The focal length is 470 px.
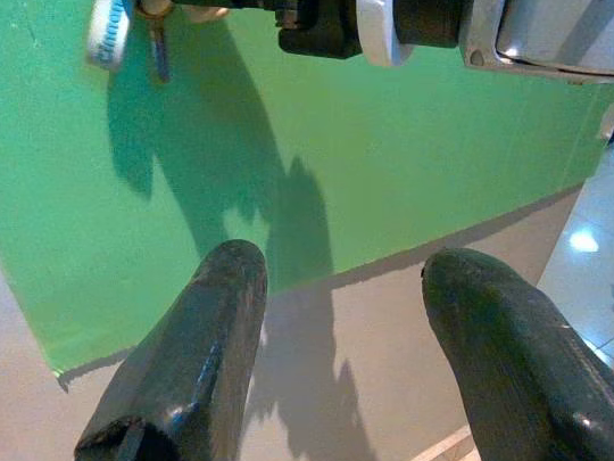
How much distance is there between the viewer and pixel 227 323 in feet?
0.233

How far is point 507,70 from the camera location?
0.133 metres

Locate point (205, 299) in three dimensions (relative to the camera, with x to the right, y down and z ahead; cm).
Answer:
(-1.6, 1.1, 7.4)

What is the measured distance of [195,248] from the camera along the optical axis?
30.4 centimetres

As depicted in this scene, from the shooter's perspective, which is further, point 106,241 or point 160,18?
point 106,241

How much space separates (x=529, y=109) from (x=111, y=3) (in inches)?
14.33

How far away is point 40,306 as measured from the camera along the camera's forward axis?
0.271 metres

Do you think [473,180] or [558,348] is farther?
[473,180]

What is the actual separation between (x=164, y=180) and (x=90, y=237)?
0.170 ft

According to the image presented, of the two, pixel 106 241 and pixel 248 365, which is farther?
pixel 106 241

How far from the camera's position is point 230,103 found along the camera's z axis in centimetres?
25.5

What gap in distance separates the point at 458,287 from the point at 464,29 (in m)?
0.083

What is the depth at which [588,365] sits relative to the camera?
6.2cm

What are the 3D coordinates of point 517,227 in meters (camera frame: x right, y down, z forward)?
(0.270, -0.004, 0.588)

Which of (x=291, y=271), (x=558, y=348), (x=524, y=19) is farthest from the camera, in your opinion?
(x=291, y=271)

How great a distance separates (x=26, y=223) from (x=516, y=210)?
510 millimetres

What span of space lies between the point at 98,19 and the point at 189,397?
171mm

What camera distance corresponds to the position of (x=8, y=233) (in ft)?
0.779

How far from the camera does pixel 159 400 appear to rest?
0.059m

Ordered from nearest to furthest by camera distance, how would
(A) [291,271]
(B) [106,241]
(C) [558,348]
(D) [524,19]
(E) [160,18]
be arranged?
1. (C) [558,348]
2. (D) [524,19]
3. (E) [160,18]
4. (B) [106,241]
5. (A) [291,271]

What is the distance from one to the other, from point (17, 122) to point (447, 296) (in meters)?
0.209

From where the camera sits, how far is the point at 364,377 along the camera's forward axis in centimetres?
59.9

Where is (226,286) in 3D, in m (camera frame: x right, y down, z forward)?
(-0.014, 0.009, 0.079)
